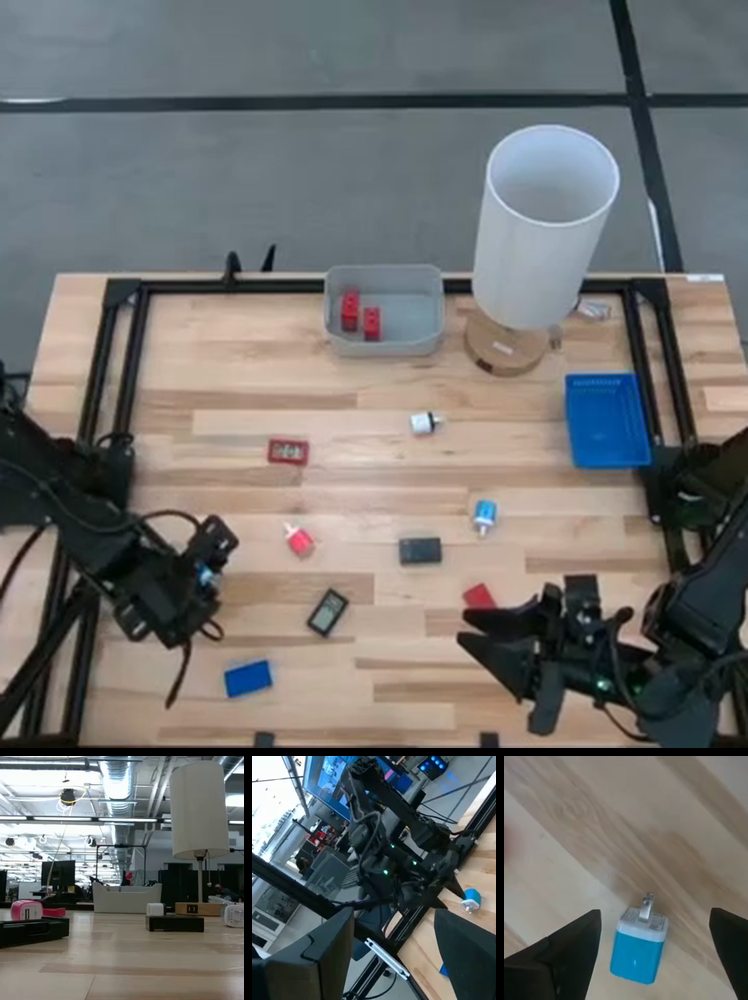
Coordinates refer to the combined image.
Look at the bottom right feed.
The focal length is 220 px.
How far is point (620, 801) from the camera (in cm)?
16.5
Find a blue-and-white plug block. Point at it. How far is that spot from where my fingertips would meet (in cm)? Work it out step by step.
Where the fingertips would meet: at (658, 918), depth ≈ 11.0 cm
Blue-and-white plug block: at (638, 946), depth ≈ 15.2 cm
Ahead = object depth − fingertip depth = 15.2 − 11.0 = 4.2 cm
Right of the fingertips ≈ -1.0 cm
Down from the fingertips ≈ 2.7 cm
Total distance = √(ahead² + right² + down²) = √(4.2² + (-1.0)² + 2.7²) = 5.1 cm
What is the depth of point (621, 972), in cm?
15.8
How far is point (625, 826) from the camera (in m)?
0.168
